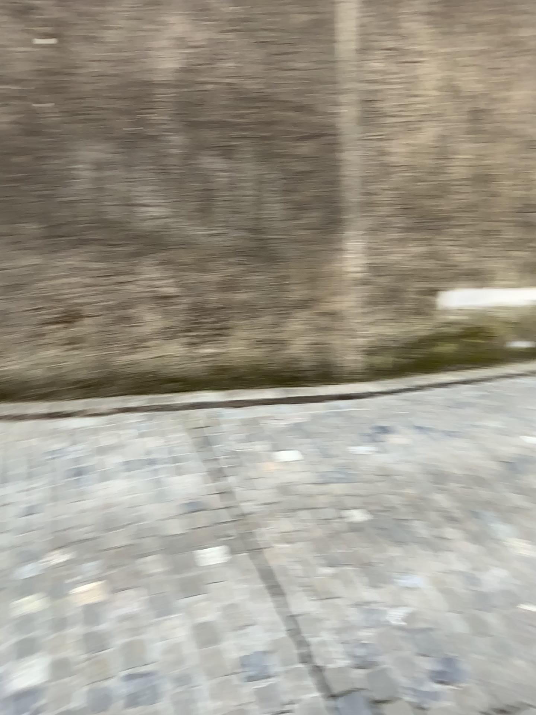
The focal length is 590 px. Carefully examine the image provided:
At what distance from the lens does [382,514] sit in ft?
7.73

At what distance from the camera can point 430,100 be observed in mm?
3428

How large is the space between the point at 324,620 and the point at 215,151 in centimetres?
236

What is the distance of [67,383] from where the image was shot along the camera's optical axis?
10.8 feet

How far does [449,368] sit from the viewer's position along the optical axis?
389 cm

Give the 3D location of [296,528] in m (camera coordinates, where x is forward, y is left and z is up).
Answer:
(2.26, -0.10, -0.66)

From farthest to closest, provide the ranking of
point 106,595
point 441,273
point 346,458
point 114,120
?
1. point 441,273
2. point 114,120
3. point 346,458
4. point 106,595

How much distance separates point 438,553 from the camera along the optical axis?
2133 mm

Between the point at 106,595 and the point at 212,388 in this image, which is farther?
the point at 212,388

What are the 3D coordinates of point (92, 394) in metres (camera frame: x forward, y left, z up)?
(3.33, 0.99, -0.21)

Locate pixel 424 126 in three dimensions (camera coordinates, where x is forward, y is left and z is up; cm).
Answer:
(345, -90, 133)

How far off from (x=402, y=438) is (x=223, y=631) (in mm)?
1525

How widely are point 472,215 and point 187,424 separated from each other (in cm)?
219

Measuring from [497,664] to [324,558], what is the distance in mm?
632

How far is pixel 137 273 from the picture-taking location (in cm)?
321

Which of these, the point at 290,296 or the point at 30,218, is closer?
the point at 30,218

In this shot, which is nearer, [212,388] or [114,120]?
[114,120]

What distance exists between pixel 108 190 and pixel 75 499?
1.60m

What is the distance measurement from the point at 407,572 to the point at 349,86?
252 centimetres

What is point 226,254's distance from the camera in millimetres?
3291

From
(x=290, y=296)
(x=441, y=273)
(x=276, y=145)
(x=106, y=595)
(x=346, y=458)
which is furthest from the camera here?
(x=441, y=273)

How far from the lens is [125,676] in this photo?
161 centimetres

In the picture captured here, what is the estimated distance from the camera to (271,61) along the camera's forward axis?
3113 millimetres
